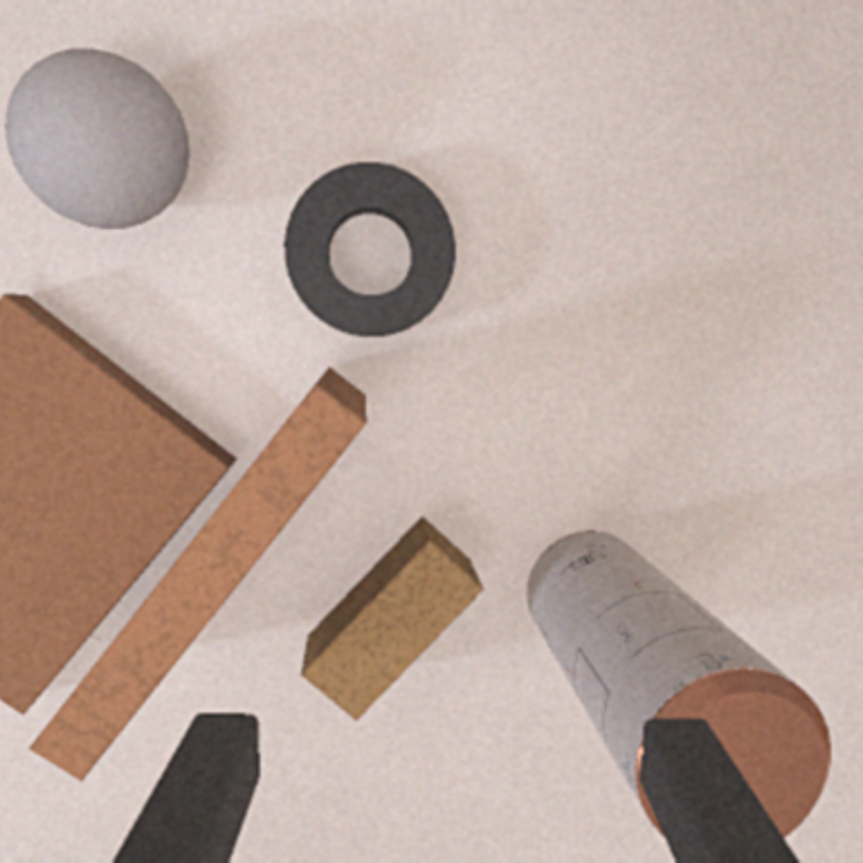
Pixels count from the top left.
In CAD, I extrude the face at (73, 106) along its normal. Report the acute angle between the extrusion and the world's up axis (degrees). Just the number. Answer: 8
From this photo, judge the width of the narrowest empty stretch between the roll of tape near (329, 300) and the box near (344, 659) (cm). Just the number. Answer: 7.6
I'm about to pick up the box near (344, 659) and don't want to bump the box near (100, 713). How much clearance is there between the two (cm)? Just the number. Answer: 4.4
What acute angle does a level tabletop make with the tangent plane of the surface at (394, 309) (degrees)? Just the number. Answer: 0
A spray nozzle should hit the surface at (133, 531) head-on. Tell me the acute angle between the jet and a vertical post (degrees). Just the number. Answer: 0
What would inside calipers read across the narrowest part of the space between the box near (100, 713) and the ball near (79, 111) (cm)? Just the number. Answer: 7.9
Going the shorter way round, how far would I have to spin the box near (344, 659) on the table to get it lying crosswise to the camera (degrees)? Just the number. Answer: 46
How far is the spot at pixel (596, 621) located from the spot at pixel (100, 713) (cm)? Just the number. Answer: 15.5
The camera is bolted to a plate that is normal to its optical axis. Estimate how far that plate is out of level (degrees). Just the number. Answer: 10
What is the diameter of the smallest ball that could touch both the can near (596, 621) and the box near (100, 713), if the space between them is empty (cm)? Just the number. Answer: 10.0
